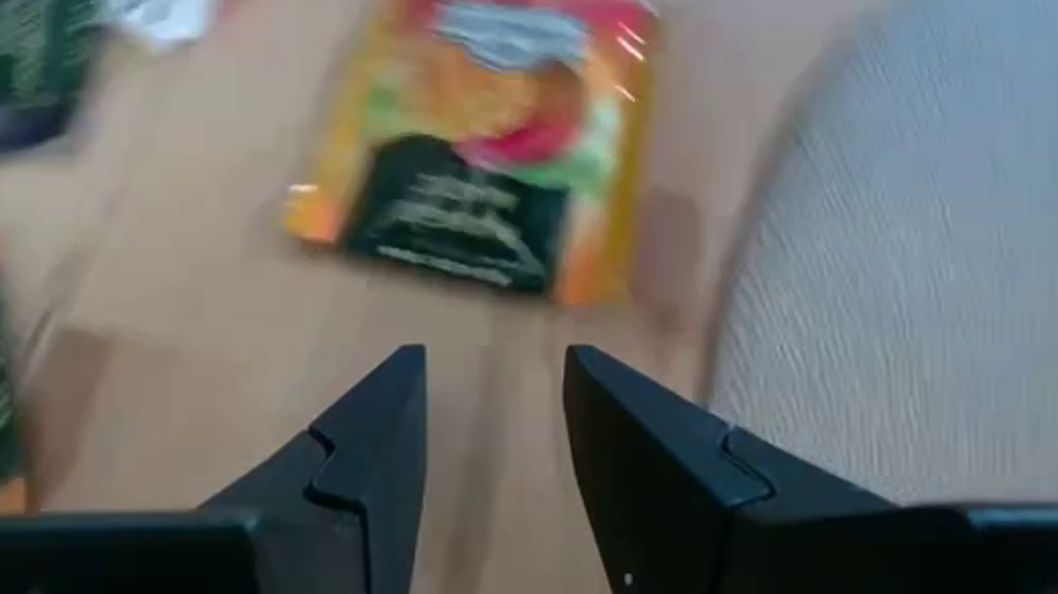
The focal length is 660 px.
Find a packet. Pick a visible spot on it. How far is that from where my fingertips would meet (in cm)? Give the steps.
Where the fingertips would meet: at (504, 369), depth ≈ 10.9 cm
Packet: at (481, 123), depth ≈ 13.7 cm
Ahead = object depth − fingertip depth = 13.7 − 10.9 = 2.8 cm
Right of the fingertips ≈ -0.2 cm
Down from the fingertips ≈ -4.6 cm
Distance = √(ahead² + right² + down²) = √(2.8² + (-0.2)² + (-4.6)²) = 5.4 cm
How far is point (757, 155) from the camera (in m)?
0.14
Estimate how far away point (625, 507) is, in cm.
8.0
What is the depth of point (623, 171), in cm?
13.3
